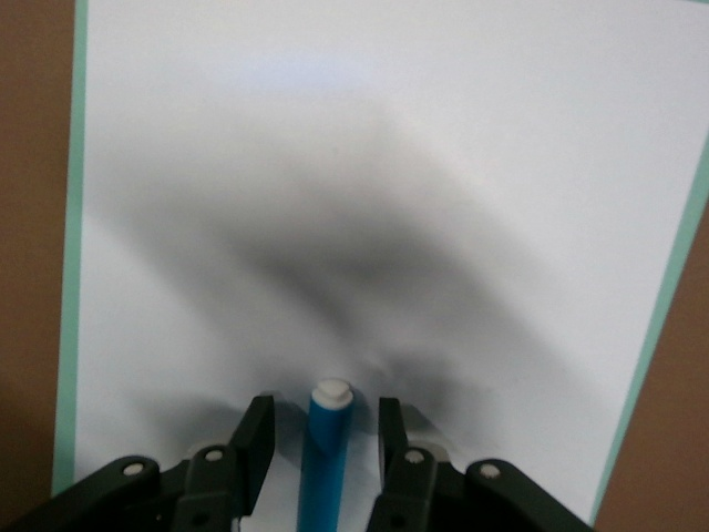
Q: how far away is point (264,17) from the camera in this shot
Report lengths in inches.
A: It's roughly 5.5 in from the lens.
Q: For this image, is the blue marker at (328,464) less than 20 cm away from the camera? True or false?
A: True
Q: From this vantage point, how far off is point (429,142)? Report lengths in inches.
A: About 5.7 in from the camera.
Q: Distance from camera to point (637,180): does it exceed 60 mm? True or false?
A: True
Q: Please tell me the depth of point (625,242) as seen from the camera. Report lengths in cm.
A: It's roughly 15.1 cm from the lens.
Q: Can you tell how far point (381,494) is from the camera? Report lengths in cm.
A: I'd estimate 9.5 cm.
